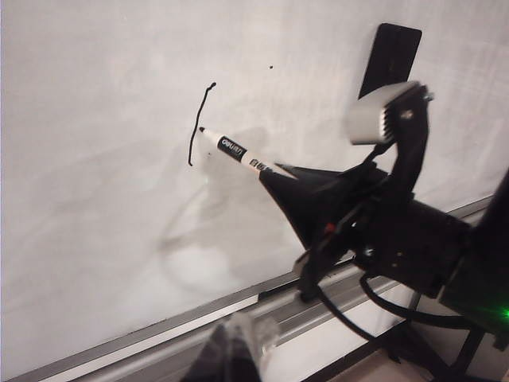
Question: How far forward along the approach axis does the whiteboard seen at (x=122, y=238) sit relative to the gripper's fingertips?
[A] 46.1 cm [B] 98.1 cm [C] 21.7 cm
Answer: C

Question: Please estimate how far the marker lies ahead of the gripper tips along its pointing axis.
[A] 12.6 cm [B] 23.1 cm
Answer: B

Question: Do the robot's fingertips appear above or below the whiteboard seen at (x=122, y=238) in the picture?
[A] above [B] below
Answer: B

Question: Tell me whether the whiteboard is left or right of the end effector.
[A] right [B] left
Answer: B

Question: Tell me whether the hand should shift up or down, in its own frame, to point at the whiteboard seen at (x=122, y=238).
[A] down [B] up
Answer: A

